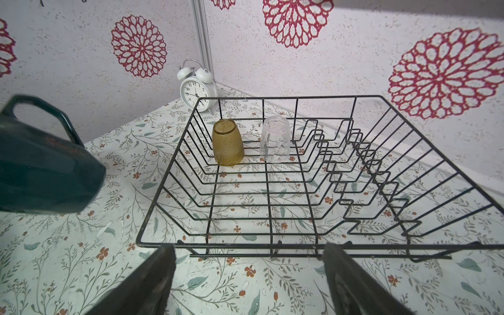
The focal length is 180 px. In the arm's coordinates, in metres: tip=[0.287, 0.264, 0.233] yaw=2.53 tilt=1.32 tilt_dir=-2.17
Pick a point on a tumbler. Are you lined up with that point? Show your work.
Tumbler: pixel (227, 143)
Spot straight below the gripper: below the image
Error right in the image: about -0.057 m
Error up in the image: about 0.258 m
Image right, in the arm's axes = (cos(yaw), sin(yaw)) = (cos(2.53), sin(2.53)) = (-0.819, 0.574)
Image up, in the arm's axes = (-sin(yaw), cos(yaw)) = (-0.574, -0.819)
Move = error right * image right + error up * image up = -0.057 * (-0.819, 0.574) + 0.258 * (-0.574, -0.819) = (-0.101, -0.244) m
Target = tip + move = (0.287, 0.264) + (-0.101, -0.244) = (0.186, 0.020) m
Distance to move = sqrt((-0.101)^2 + (-0.244)^2) = 0.264 m
Lined up (within 0.02 m)? 0.264 >= 0.02, so no
